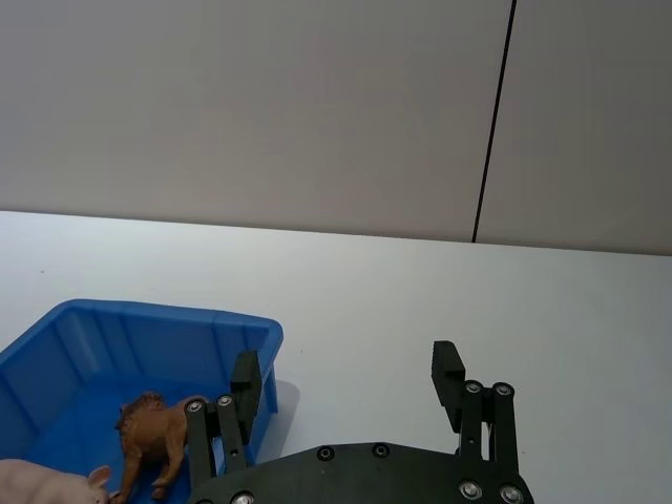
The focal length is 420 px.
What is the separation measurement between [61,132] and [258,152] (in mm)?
270

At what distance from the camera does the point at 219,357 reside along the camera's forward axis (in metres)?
0.312

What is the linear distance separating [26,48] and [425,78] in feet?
1.543

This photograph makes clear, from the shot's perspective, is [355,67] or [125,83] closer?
[355,67]

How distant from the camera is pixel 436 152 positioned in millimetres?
474

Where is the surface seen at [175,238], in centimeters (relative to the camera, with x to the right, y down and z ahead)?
(-20.8, -1.8, 54.2)

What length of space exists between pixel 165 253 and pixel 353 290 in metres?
0.243

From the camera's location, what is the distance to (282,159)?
0.513 meters

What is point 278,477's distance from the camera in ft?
0.352

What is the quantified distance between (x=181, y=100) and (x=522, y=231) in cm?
44.4

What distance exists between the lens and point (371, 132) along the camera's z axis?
18.76 inches

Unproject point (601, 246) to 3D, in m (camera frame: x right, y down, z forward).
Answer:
(0.324, -0.008, 0.497)

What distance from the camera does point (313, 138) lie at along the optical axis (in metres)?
0.492

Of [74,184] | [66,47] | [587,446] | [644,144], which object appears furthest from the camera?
[74,184]

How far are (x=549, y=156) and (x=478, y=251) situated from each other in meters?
0.130

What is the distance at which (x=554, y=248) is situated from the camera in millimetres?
509

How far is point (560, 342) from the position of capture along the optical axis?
0.372 metres

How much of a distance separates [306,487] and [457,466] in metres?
0.040

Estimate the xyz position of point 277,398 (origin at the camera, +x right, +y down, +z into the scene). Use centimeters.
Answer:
(-4.5, 11.5, 32.5)

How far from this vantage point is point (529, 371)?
344mm

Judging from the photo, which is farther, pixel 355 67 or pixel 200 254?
pixel 200 254

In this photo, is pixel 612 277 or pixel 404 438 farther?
pixel 612 277

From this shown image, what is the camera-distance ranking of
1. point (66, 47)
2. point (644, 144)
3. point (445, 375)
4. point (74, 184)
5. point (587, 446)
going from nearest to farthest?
point (445, 375), point (587, 446), point (644, 144), point (66, 47), point (74, 184)
